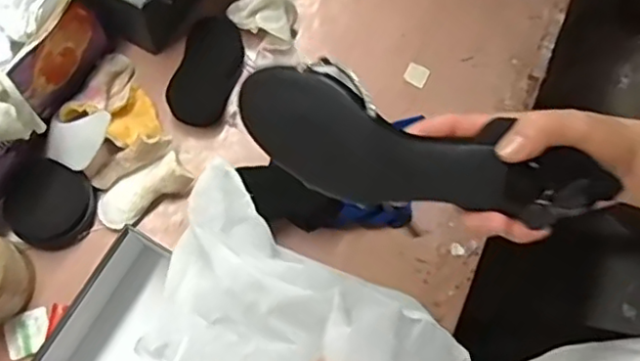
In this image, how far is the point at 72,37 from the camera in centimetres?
63.9

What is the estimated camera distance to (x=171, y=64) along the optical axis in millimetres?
714

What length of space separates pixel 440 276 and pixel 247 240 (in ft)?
0.728

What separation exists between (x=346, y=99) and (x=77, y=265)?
0.389m

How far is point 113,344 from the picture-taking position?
24.65 inches

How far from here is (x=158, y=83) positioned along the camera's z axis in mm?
720

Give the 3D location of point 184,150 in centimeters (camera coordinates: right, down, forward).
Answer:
(-15.4, -3.4, 68.2)

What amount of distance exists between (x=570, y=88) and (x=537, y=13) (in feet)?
1.508

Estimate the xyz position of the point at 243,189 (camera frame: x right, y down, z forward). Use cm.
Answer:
(-7.3, 0.8, 57.3)

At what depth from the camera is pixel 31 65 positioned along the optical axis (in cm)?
58.1

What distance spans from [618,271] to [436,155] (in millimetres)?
1106

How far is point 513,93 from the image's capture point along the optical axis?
720 millimetres

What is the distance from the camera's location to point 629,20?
1.209 metres

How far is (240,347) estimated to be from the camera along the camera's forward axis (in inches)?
19.44

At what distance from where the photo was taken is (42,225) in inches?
24.88

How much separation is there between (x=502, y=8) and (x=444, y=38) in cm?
8.8

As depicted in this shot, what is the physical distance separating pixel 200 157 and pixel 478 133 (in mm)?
358

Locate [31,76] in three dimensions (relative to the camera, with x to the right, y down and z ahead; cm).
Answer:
(-28.8, -10.3, 58.8)
